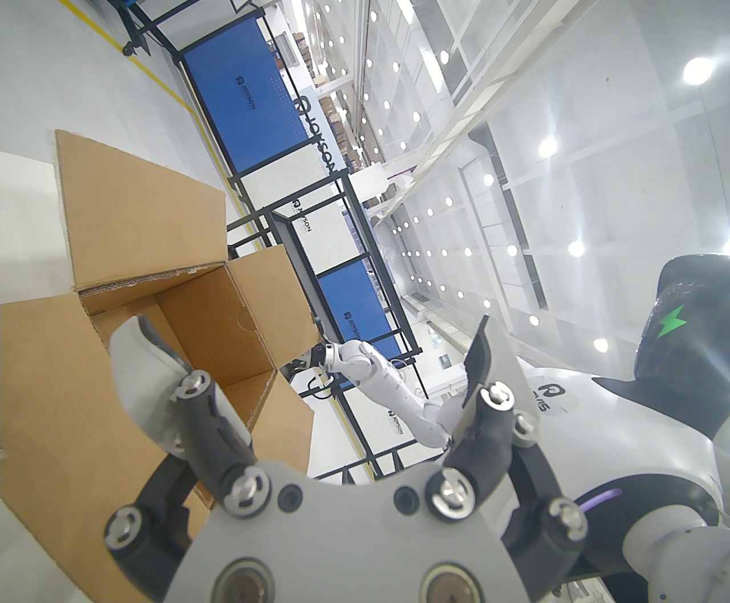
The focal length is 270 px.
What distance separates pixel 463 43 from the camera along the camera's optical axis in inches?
153.86

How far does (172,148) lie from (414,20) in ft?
14.677

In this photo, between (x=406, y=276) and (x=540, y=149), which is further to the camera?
(x=406, y=276)

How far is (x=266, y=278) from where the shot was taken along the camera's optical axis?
557 millimetres

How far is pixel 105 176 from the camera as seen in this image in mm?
231

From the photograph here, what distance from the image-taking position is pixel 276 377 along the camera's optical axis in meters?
0.518

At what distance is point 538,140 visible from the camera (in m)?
4.090

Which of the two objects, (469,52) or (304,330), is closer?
(304,330)

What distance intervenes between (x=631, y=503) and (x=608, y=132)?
4.984 m

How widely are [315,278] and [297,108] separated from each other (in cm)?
269.6

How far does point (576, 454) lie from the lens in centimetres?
31.7

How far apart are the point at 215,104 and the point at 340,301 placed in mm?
2604

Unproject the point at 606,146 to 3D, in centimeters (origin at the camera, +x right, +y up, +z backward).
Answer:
(340.0, 210.9, -332.3)

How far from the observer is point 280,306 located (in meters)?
0.578

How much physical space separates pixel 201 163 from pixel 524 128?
4789 mm

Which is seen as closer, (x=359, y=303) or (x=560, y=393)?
(x=560, y=393)

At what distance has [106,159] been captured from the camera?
230mm

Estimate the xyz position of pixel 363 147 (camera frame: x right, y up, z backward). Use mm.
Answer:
(326, 3544, -5998)

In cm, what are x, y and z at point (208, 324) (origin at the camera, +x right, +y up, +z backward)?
(-26.9, -3.5, -51.8)

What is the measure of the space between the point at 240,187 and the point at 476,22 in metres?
4.092

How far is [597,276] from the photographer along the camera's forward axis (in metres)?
3.999

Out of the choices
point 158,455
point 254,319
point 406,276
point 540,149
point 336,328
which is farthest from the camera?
point 406,276

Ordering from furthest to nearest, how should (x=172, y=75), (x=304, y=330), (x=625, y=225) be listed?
(x=625, y=225) > (x=172, y=75) > (x=304, y=330)
